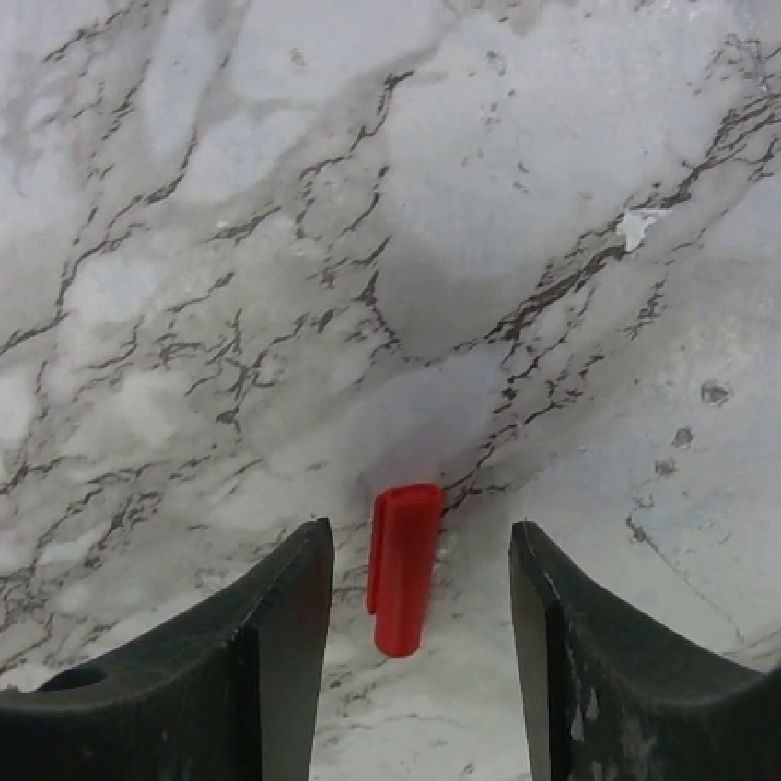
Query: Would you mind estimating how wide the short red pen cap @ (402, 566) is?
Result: 1.5 cm
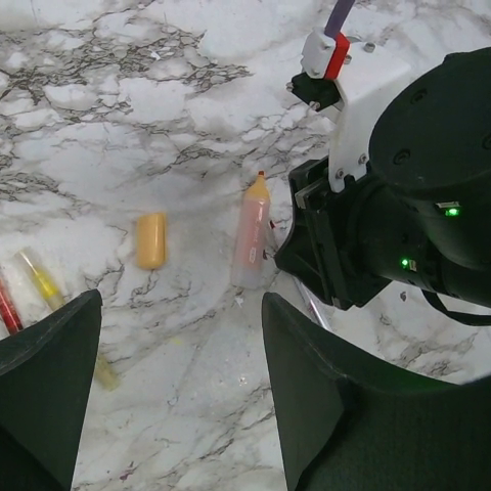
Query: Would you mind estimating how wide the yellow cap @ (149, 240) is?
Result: 2.3 cm
